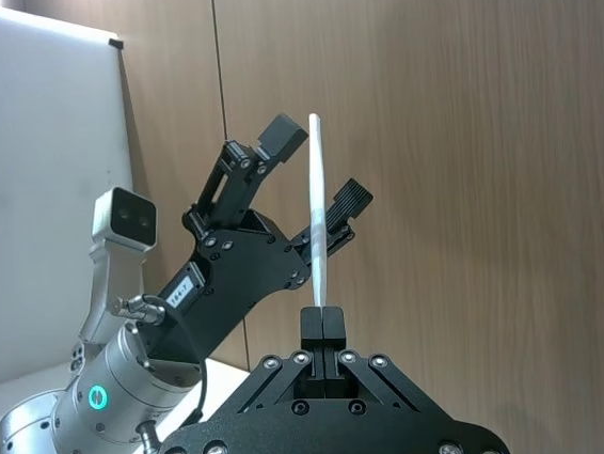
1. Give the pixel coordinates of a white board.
[37, 161]
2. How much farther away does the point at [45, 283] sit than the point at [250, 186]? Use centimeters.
50.0 cm more distance.
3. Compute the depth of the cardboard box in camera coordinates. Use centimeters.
This image doesn't seem to have a cardboard box in it.
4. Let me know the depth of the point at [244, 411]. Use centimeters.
It's 12.1 cm away.
